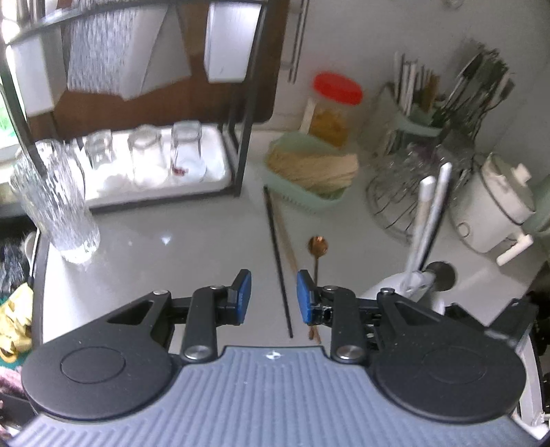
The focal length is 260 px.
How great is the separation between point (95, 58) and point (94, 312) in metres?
0.299

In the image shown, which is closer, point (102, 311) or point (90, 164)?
point (102, 311)

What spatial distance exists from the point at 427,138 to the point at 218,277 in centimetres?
51.8

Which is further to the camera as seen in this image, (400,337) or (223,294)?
(223,294)

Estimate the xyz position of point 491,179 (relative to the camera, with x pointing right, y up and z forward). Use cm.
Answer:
(45.0, 7.5, 38.8)

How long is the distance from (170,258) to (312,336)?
0.709ft

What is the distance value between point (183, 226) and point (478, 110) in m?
0.735

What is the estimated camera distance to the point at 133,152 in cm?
33.3

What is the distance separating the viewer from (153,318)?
0.236ft

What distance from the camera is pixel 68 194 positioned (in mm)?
228

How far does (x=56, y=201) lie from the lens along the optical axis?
0.209 m

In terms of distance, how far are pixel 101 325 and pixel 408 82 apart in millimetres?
523

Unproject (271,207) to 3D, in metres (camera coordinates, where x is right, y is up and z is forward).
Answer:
(-0.005, 0.014, 0.415)

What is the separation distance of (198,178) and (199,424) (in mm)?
389

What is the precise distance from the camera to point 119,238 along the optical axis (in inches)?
12.76

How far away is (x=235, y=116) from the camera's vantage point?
1.230 feet

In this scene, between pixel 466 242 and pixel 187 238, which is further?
pixel 466 242

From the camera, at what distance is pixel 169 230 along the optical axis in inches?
13.85

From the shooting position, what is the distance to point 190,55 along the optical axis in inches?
9.52

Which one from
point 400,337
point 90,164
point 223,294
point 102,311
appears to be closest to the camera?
point 400,337

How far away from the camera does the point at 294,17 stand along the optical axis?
12.28 inches

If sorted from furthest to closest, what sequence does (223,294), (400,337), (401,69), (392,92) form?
(392,92), (401,69), (223,294), (400,337)

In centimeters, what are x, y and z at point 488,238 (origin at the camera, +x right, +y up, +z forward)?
(48.1, -5.0, 42.8)
